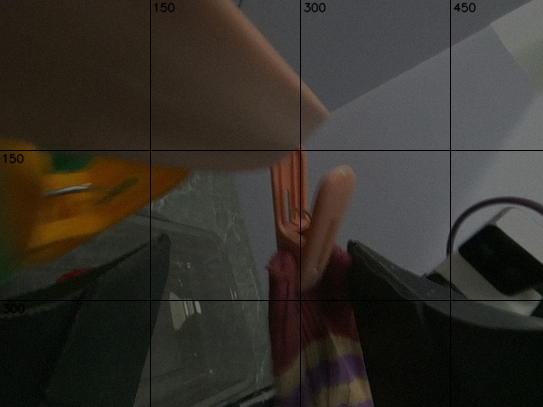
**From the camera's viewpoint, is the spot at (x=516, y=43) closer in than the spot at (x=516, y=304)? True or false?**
false

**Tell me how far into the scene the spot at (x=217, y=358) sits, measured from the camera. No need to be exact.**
The depth is 689 mm.

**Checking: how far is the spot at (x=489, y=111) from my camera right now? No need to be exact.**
Roughly 858 mm.

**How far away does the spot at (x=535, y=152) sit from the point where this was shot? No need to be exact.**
The spot at (x=535, y=152) sits about 786 mm away.

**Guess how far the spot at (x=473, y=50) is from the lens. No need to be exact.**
About 919 mm from the camera.

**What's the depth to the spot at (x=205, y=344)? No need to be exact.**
Close to 675 mm.

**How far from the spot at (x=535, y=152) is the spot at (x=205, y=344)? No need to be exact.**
~878 mm

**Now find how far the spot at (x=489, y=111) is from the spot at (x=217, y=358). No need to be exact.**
The distance is about 903 mm.

